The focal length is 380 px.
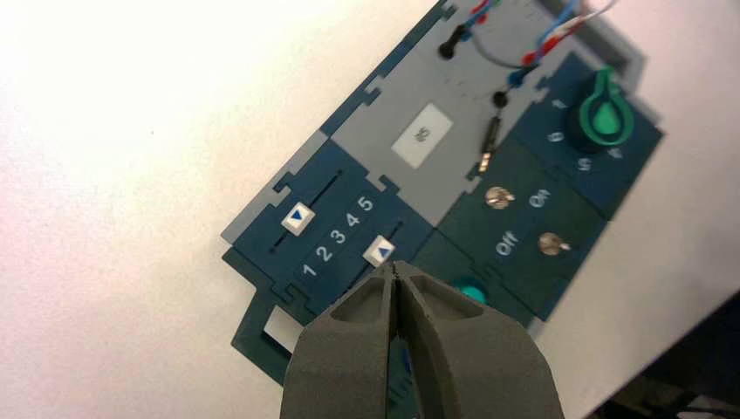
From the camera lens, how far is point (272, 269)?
250 mm

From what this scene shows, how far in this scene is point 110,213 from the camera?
1.042 feet

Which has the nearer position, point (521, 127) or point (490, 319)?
point (490, 319)

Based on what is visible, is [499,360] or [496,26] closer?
[499,360]

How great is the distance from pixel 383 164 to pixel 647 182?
12.98 inches

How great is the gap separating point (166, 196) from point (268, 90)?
0.438ft

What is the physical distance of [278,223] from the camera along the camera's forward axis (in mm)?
255

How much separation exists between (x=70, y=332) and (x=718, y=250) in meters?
0.643

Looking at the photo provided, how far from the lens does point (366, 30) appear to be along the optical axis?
38.2 cm

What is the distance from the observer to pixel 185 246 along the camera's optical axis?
325 mm

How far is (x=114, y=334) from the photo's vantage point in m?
0.306

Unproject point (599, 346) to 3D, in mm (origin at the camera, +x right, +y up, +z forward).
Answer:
(232, -137, 377)

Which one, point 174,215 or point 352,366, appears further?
point 174,215

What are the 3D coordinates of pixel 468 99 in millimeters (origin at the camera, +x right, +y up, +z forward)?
(78, 87, 294)

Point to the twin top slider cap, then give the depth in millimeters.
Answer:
(298, 216), 243 millimeters

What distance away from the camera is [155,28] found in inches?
13.62

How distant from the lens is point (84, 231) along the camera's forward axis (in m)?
0.312

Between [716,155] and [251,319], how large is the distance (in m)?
0.534
